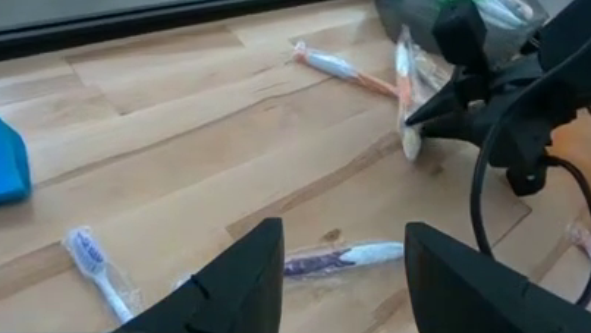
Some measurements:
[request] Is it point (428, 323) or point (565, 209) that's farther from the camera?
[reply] point (565, 209)
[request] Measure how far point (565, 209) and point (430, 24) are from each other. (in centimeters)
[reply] 26
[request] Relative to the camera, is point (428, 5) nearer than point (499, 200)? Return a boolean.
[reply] False
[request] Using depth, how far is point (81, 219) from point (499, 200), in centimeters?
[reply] 36
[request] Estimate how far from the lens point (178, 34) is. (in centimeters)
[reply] 48
